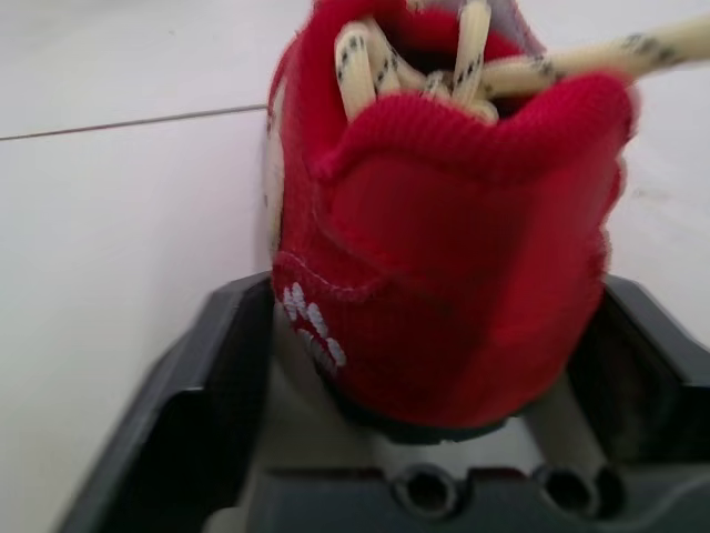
**Could you check if the surface at column 414, row 386 is closer to the camera than 110 mm? Yes or no?**
yes

**If I'm looking through this camera, how far away is the surface at column 222, row 345?**
Somewhere near 68 mm.

**What's the distance to the surface at column 371, row 428 from the camera position?**
Approximately 84 mm.

